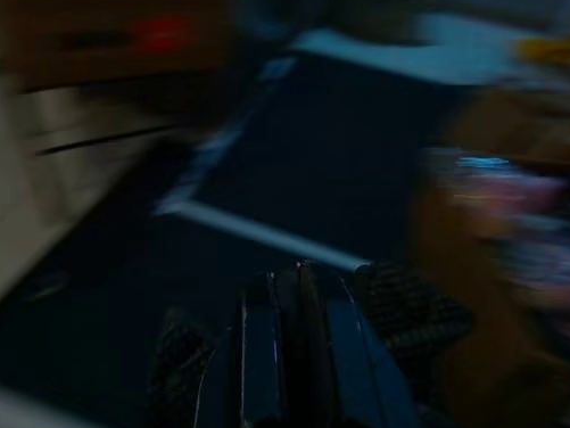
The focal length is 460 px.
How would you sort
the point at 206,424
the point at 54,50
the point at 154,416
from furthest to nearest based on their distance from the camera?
1. the point at 54,50
2. the point at 154,416
3. the point at 206,424

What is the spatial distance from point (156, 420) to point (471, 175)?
0.89 metres

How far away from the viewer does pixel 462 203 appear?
87.3cm

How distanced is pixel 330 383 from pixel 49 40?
946mm

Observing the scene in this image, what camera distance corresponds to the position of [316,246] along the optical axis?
1174 mm

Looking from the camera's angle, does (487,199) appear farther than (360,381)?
Yes

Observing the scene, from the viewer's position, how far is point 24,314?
3.011 feet

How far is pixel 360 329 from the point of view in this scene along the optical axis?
7.7 cm

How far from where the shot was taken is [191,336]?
0.371ft

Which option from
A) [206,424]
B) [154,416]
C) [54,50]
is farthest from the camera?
[54,50]

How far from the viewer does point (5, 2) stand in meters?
0.77

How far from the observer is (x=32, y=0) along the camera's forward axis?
788 millimetres

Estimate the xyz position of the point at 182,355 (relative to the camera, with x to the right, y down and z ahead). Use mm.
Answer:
(-24, 34, 109)

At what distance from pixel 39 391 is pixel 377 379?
920 millimetres

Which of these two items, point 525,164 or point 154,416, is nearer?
point 154,416

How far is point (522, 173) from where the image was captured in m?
0.91

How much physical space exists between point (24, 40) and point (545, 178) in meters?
1.01

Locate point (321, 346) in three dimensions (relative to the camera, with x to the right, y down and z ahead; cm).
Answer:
(0.6, 2.1, 7.3)

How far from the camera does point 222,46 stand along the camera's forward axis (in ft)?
3.31

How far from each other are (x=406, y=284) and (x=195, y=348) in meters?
0.06

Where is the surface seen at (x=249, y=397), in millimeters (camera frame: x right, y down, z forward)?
(-5, 26, 66)

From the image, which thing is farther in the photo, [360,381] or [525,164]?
[525,164]

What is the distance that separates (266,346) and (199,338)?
1.68 inches
